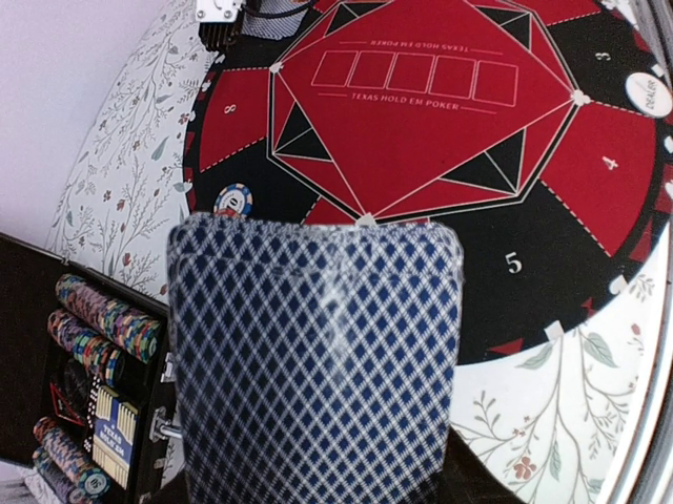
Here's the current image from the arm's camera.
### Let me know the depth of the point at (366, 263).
6.9 cm.

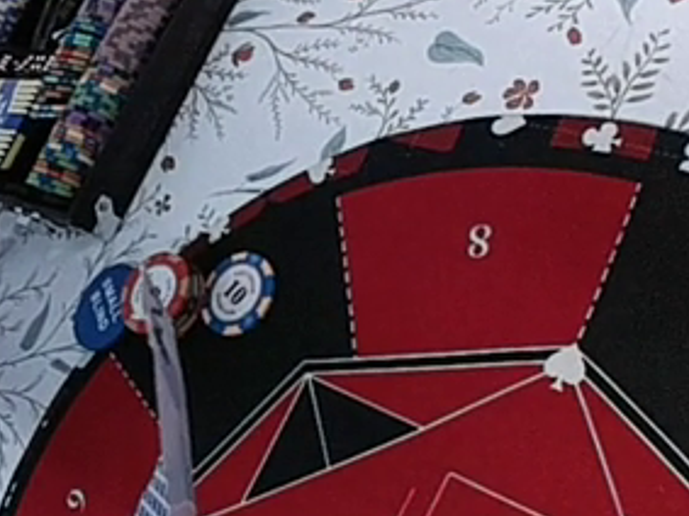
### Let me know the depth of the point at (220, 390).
35.9 cm.

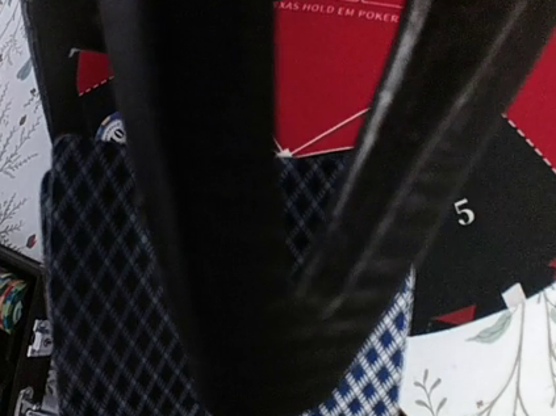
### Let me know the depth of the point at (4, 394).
24.5 cm.

